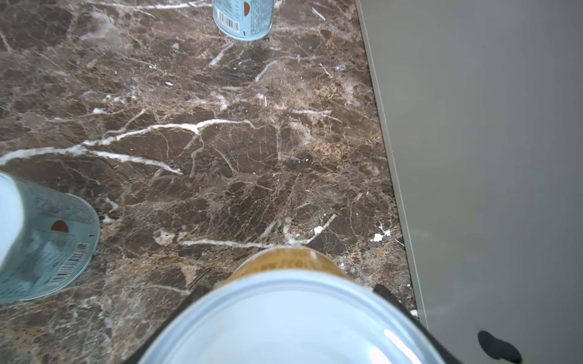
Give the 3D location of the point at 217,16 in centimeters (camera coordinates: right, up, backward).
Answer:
(-8.6, 18.6, -24.4)

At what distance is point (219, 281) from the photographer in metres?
0.173

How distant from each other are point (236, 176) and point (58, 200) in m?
0.124

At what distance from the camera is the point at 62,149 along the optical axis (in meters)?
0.183

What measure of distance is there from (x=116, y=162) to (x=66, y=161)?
0.039 m

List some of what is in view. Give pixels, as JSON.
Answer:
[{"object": "orange-brown label", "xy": [287, 261]}]

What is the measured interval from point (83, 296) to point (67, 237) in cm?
4.9

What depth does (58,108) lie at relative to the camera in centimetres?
19.2

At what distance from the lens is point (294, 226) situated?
199mm

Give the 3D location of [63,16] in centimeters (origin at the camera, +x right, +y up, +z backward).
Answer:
(-24.5, 16.8, -22.1)

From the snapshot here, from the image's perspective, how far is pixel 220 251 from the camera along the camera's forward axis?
0.181 m

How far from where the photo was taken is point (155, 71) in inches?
8.72

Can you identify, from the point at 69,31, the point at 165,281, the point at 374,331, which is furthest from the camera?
the point at 69,31

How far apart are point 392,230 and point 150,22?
0.352 m

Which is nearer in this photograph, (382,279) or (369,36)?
(382,279)

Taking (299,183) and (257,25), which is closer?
(299,183)

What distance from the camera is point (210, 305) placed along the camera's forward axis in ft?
0.203

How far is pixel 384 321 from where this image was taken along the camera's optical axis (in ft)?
0.200
